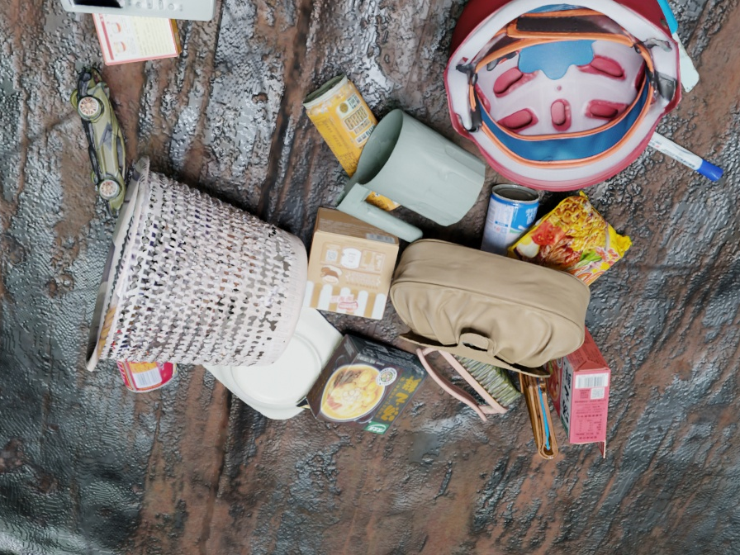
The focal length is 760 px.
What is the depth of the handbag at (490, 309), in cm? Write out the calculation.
Opposite edges: (390, 283), (585, 332)
Physical span parallel to the image plane ≈ 21.4 cm
Span in the image = √((585 − 390)² + (332 − 283)²) = 201 px
Depth = focal length × physical span ÷ span in the image = 760 × 21.4 ÷ 201 = 80.9 cm
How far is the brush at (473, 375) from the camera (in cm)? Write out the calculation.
Opposite edges: (421, 347), (505, 413)
Physical span parallel to the image plane ≈ 13.1 cm
Span in the image = √((505 − 421)² + (413 − 347)²) = 107 px
Depth = focal length × physical span ÷ span in the image = 760 × 13.1 ÷ 107 = 93.0 cm
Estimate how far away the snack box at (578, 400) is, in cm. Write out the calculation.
Opposite edges: (586, 328), (579, 444)
Physical span parallel to the image plane ≈ 13.9 cm
Span in the image = √((586 − 579)² + (444 − 328)²) = 116 px
Depth = focal length × physical span ÷ span in the image = 760 × 13.9 ÷ 116 = 91.1 cm
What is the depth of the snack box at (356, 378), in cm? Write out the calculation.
Opposite edges: (389, 346), (340, 422)
Physical span parallel to the image plane ≈ 11.2 cm
Span in the image = √((389 − 340)² + (422 − 346)²) = 90 px
Depth = focal length × physical span ÷ span in the image = 760 × 11.2 ÷ 90 = 94.6 cm
